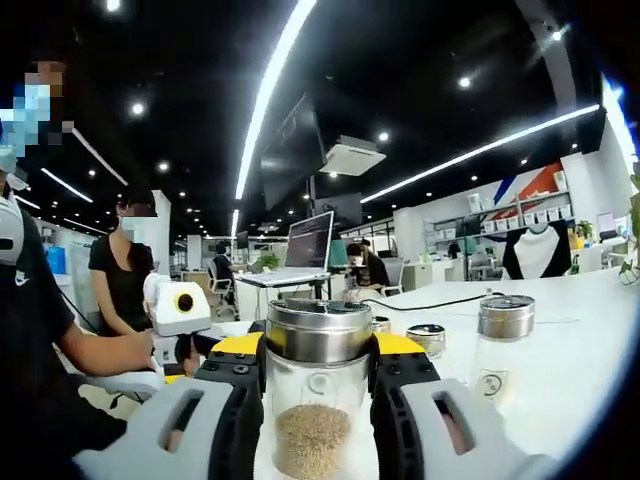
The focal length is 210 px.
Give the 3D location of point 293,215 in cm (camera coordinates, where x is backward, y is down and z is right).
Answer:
(-570.9, -66.2, -67.0)

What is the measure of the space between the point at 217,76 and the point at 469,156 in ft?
13.051

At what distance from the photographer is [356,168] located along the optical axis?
136.88 inches

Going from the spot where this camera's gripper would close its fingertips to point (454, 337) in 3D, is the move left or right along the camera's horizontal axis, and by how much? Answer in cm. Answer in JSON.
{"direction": "right", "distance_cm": 25.1}

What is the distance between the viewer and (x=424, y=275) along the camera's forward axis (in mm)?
3072

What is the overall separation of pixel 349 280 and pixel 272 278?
174.8cm

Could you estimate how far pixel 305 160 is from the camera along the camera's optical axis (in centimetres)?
75.3

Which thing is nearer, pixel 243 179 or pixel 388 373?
pixel 388 373

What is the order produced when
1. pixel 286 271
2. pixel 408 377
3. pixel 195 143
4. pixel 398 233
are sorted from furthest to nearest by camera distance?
pixel 398 233 > pixel 195 143 > pixel 286 271 > pixel 408 377

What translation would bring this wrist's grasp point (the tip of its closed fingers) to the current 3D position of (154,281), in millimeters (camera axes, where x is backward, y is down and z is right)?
(-73, -3, -215)

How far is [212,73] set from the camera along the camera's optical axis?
5.339 feet

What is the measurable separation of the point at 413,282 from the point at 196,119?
429.8cm

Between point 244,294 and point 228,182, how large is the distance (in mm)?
3423

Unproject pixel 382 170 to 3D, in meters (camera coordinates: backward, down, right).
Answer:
(-4.354, -1.535, 1.425)

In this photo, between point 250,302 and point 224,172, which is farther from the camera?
point 224,172

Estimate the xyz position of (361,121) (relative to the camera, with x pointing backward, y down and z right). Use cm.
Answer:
(-283.7, -181.8, 66.6)

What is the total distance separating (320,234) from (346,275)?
63.69 inches

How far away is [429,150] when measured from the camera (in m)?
3.453

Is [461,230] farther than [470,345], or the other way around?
[461,230]

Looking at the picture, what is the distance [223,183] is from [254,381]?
5.057 metres

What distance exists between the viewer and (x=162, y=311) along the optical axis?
0.179 metres

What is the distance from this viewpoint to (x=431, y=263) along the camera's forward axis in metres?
3.083

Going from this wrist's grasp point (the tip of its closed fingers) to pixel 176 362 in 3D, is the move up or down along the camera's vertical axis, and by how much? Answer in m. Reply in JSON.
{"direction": "down", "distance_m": 0.084}

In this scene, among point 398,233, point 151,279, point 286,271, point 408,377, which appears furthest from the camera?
point 398,233

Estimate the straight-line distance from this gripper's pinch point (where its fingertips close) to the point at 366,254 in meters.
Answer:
2.329

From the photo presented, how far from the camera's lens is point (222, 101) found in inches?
84.28

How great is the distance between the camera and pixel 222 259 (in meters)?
3.462
